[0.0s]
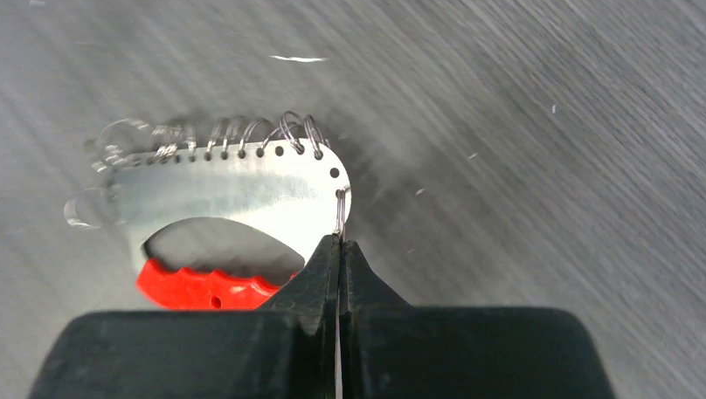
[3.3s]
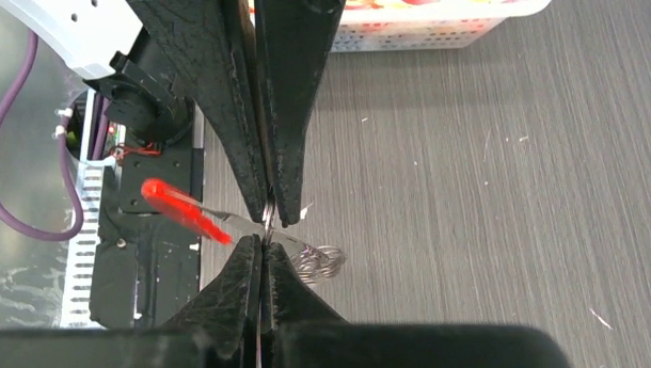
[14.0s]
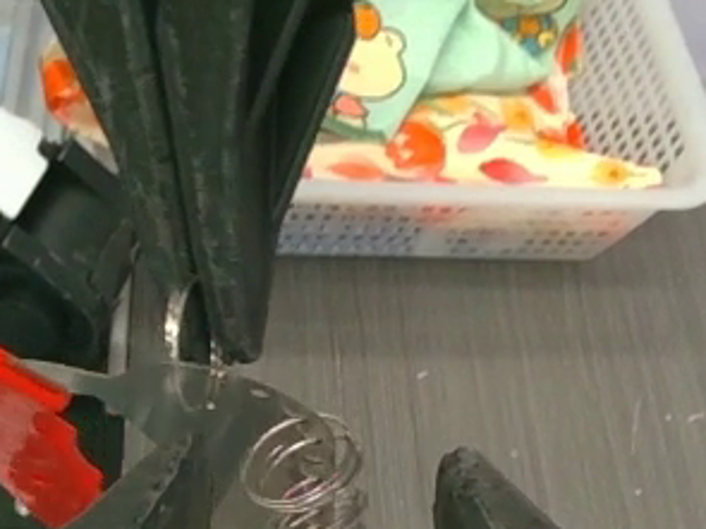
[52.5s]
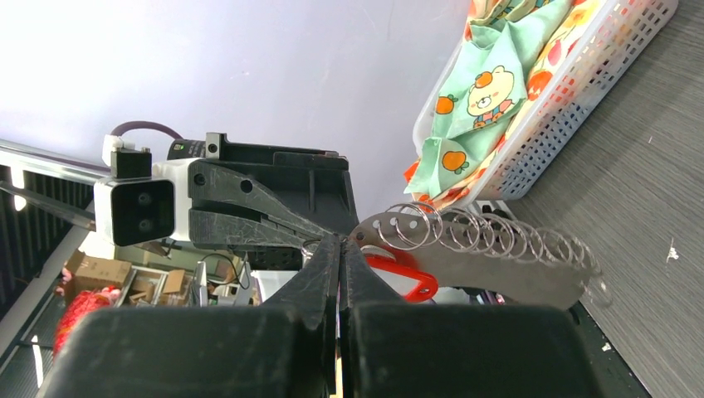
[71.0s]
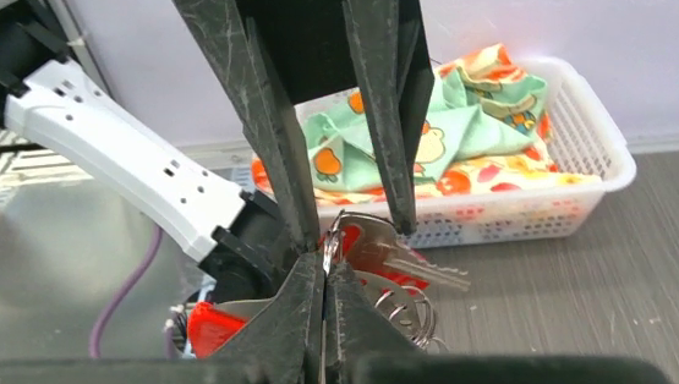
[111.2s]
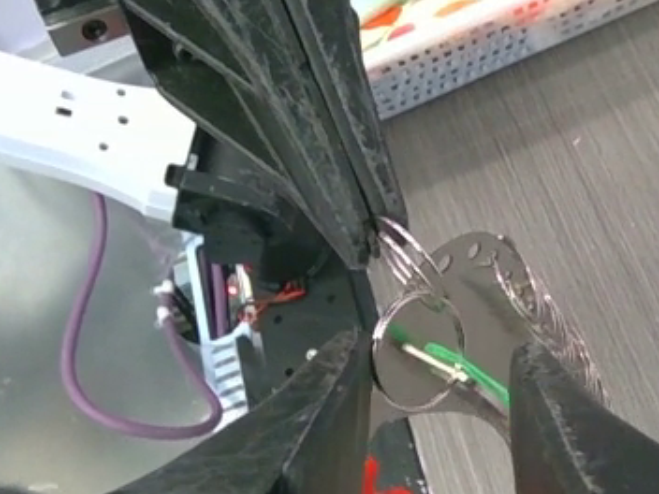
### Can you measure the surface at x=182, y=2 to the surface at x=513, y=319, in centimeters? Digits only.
9.8

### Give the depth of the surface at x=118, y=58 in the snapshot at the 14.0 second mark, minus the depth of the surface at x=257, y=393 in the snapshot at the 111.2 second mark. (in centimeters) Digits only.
-38.2

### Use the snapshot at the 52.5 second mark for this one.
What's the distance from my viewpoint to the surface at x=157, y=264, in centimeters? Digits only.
398.1

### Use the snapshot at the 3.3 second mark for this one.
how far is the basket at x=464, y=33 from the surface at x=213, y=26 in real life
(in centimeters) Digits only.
44.4

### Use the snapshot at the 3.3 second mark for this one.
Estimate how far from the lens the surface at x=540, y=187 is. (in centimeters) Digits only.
49.1

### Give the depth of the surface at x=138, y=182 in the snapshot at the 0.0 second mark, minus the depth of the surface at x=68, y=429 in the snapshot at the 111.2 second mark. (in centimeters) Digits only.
-40.3

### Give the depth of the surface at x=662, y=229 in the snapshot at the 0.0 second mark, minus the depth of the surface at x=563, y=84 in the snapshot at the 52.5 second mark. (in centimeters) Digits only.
-23.5

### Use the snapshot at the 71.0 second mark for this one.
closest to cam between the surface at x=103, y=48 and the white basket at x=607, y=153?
white basket at x=607, y=153

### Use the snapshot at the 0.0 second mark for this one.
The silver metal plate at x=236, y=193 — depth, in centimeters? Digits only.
18.2

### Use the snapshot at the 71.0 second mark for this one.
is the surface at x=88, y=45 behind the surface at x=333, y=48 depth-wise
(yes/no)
Yes

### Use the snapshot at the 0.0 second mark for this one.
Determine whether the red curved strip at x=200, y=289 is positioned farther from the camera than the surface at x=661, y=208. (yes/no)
Yes

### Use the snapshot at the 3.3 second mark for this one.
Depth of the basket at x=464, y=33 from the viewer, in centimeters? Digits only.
48.4

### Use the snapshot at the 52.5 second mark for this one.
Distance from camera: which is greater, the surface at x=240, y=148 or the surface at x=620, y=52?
surface at x=620, y=52

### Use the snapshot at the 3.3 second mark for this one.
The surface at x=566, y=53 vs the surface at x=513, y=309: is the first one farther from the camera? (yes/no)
Yes

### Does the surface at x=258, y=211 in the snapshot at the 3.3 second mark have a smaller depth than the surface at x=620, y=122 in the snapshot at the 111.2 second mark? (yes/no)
Yes

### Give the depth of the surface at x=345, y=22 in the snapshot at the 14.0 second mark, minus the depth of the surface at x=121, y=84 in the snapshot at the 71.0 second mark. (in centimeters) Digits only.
-51.7

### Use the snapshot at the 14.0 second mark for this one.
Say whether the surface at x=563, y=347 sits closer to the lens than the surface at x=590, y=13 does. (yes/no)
Yes

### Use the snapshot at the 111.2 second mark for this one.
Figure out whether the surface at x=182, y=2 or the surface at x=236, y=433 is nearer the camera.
surface at x=236, y=433

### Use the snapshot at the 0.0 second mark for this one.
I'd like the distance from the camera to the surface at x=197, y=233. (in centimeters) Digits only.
19.4

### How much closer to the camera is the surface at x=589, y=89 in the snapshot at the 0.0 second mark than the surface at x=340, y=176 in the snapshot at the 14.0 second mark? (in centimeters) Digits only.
42.3

